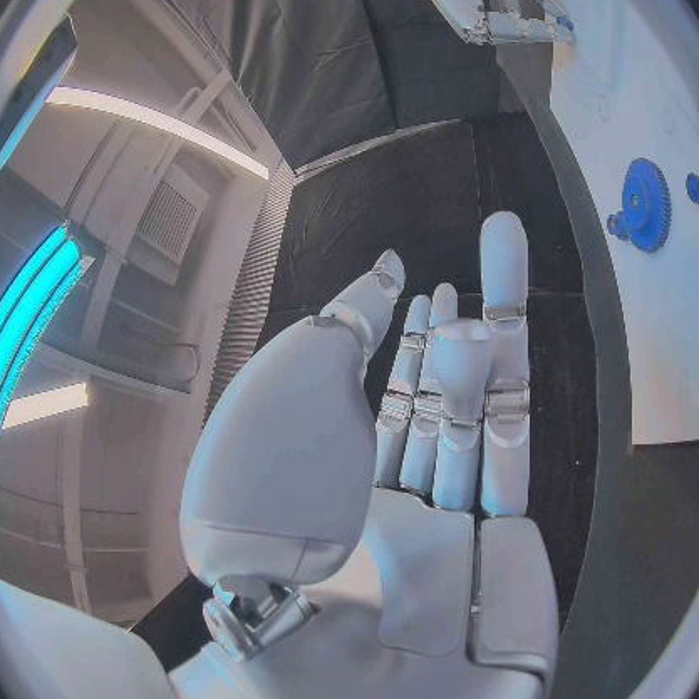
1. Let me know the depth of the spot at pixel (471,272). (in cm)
67.0 centimeters
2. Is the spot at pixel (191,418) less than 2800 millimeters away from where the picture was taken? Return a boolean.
True
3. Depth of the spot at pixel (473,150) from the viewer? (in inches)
28.2 inches
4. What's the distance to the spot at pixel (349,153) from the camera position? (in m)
1.096 meters
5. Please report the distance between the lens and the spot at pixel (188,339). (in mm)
1507 millimeters
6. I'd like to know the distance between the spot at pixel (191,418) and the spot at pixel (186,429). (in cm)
9.1 centimeters
